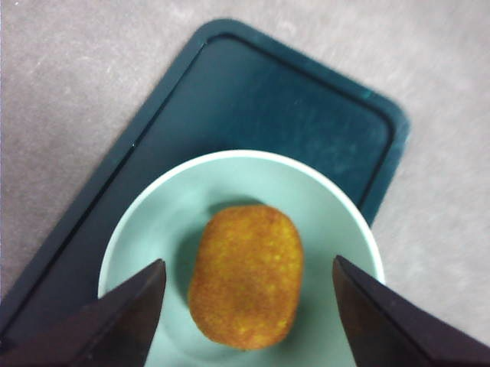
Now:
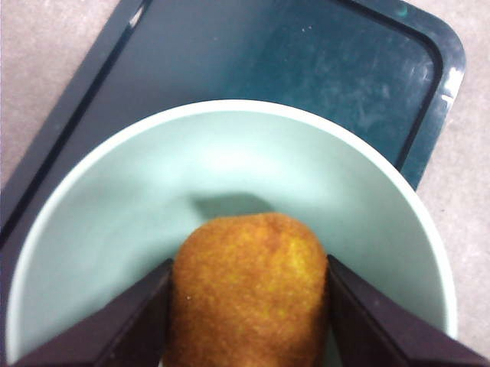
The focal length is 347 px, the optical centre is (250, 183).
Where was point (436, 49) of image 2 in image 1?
[389, 121]
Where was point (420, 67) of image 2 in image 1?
[378, 133]
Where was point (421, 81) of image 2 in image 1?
[378, 143]
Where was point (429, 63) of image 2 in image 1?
[385, 130]
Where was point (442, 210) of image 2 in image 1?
[394, 236]
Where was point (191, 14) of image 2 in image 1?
[216, 87]
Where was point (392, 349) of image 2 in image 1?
on the gripper
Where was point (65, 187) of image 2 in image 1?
[139, 199]
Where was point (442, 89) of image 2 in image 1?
[393, 149]
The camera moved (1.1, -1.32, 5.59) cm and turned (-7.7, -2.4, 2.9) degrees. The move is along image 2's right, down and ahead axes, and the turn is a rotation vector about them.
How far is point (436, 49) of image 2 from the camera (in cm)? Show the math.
Match in image 1: (389, 121)
Lens distortion: small
Without the rotation = (389, 121) rotated by (7.7, 2.4, -2.9) degrees = (407, 62)
Parallax in x = 407 - 436 = -29 px
Pixels from centre = 407 - 250 = 157 px
Depth = (focal length * move right - pixels from centre * move ahead) / parallax = (347 * 1.1 - 157 * 5.59) / (-29) = (381.7 - 877.63) / (-29) = -495.93 / (-29) = 17.1 cm
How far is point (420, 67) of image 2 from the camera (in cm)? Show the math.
Match in image 1: (378, 133)
Lens distortion: small
Without the rotation = (378, 133) rotated by (7.7, 2.4, -2.9) degrees = (395, 76)
Parallax in x = 395 - 420 = -25 px
Pixels from centre = 395 - 250 = 145 px
Depth = (focal length * move right - pixels from centre * move ahead) / parallax = (347 * 1.1 - 145 * 5.59) / (-25) = (381.7 - 810.55) / (-25) = -428.85 / (-25) = 17.2 cm
